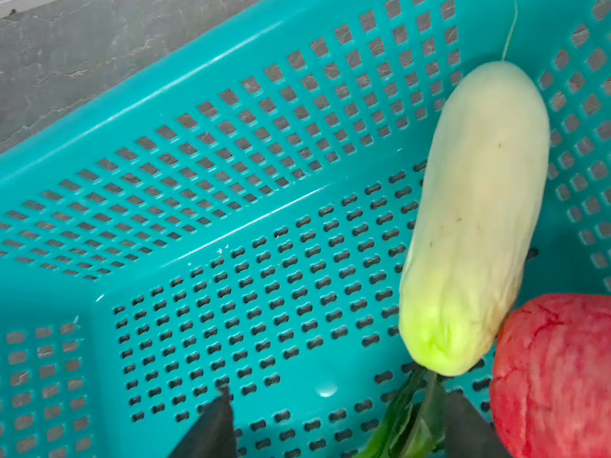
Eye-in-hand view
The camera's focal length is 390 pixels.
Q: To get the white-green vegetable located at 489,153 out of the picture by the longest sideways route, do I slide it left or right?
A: left
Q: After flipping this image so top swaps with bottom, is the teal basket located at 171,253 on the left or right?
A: left
